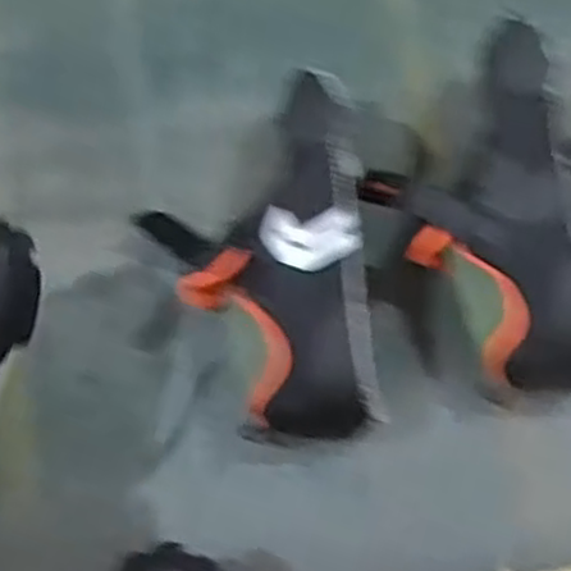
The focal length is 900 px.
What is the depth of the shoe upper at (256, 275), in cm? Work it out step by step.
Edges: (301, 70), (301, 440)
Actual span ≈ 26.5 cm
Span in the image = 440 - 70 = 370 px
Distance from the camera = focal length * actual span / span in the image = 900 * 26.5 / 370 = 64.5 cm
